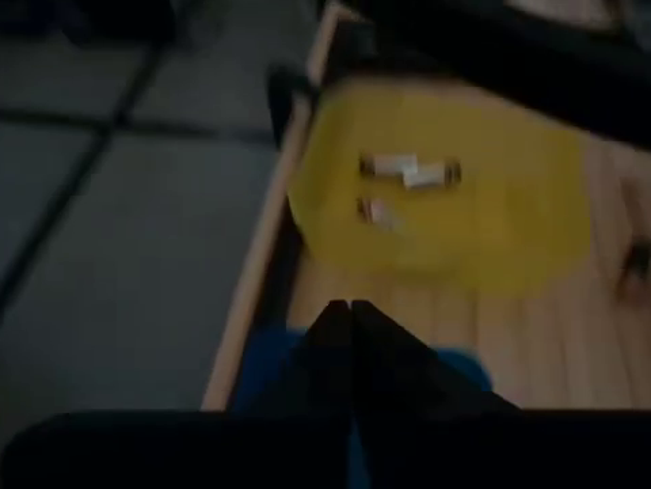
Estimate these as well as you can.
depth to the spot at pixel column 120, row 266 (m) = 1.3
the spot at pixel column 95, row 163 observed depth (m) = 1.6
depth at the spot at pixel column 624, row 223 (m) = 0.3
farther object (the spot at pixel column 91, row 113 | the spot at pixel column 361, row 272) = spot at pixel column 91, row 113
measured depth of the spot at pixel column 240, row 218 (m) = 1.4
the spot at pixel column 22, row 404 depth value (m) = 1.1
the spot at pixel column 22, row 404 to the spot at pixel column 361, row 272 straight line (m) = 1.2
